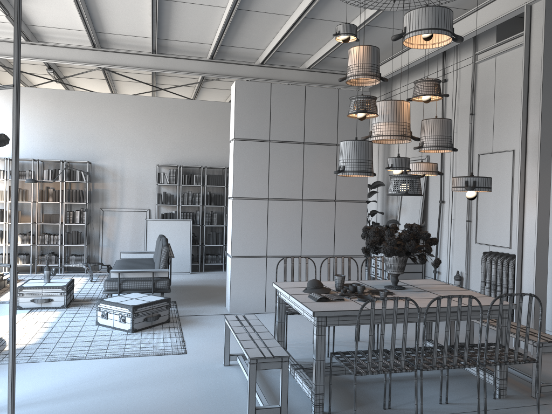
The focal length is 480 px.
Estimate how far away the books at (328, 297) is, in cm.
398.3
